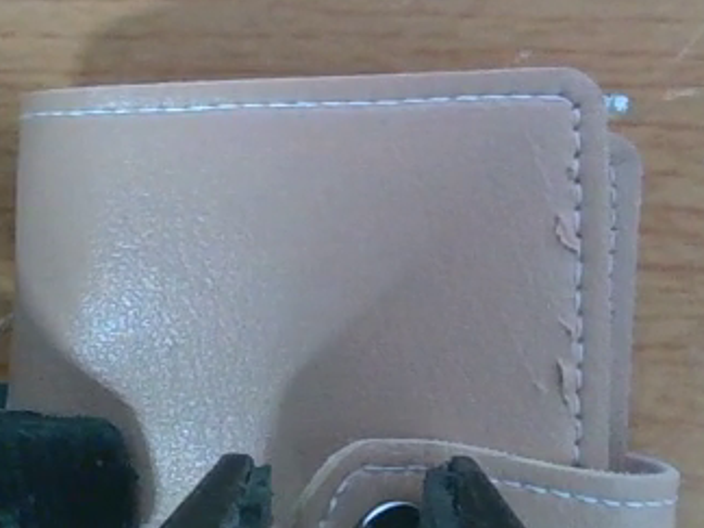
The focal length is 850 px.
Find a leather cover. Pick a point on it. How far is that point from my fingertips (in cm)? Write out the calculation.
Where the fingertips would meet: at (353, 492), depth ~ 9.6 cm
Leather cover: at (348, 281), depth ~ 9.7 cm
Ahead = object depth - fingertip depth = 9.7 - 9.6 = 0.1 cm
Right of the fingertips ~ -0.1 cm
Down from the fingertips ~ -2.4 cm
Distance = sqrt(ahead**2 + right**2 + down**2) = sqrt(0.1**2 + (-0.1)**2 + (-2.4)**2) = 2.4 cm
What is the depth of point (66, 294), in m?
0.104
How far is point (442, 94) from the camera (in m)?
0.096
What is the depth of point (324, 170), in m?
0.097
